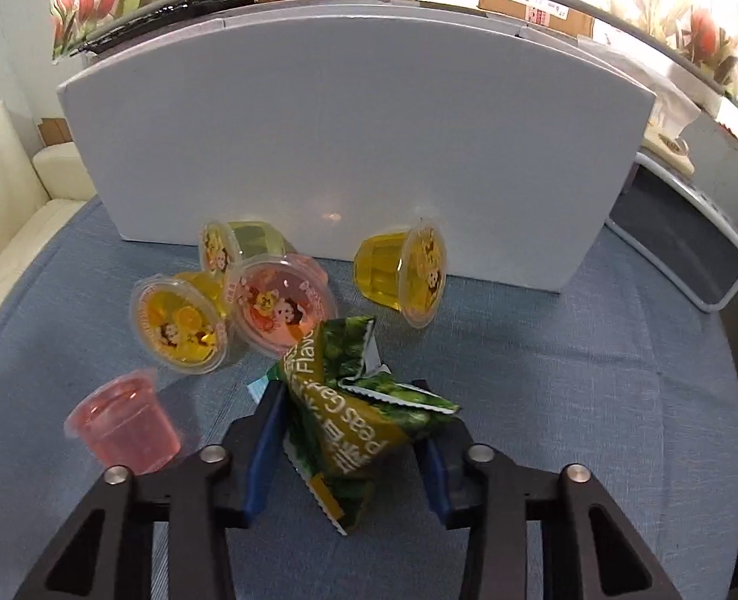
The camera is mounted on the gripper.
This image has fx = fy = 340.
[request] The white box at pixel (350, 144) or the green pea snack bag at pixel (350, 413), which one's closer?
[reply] green pea snack bag
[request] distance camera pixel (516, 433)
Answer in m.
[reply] 0.122
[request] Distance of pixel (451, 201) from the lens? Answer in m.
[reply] 0.137
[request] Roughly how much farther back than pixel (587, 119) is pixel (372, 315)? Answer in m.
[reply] 0.064
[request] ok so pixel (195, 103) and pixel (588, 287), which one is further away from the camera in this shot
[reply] pixel (588, 287)
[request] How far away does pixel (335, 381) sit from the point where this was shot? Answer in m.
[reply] 0.106
